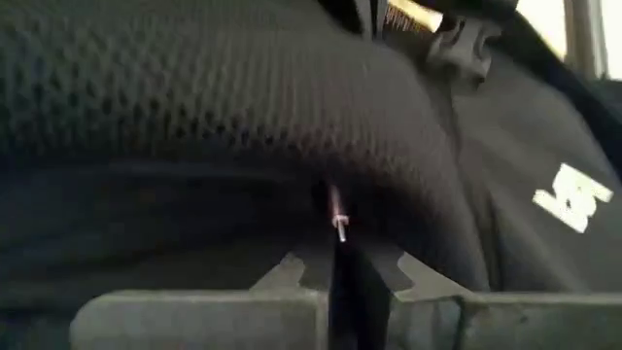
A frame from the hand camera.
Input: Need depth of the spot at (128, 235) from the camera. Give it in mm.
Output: Roughly 93 mm.
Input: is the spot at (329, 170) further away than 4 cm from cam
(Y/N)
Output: Y.
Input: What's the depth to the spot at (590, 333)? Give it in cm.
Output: Roughly 3.5 cm.
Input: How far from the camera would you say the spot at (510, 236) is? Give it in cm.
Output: Roughly 11.1 cm.
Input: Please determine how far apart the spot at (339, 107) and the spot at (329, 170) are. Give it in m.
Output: Roughly 0.015 m.
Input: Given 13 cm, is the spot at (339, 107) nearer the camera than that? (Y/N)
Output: Y.
